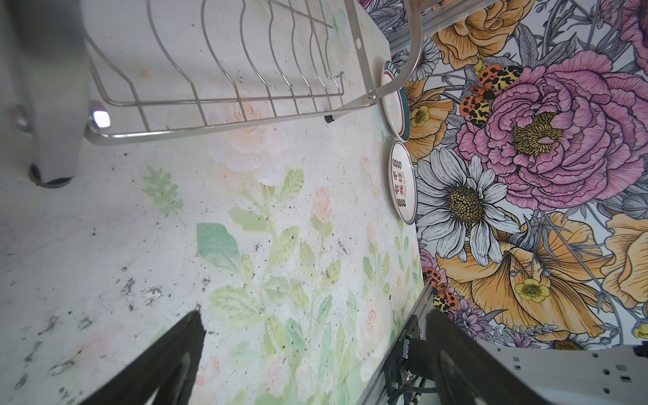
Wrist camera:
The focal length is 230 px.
The dish rack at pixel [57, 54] sits on which side of the fingers, left or right?
=> left
From the hand camera, give the dish rack's vertical offset from the gripper centerline. Report lengths in centimetres.
=> 9.2 centimetres up
Compute the depth of the dish rack in camera coordinates. Report lengths in centimetres.
=> 5.0 centimetres
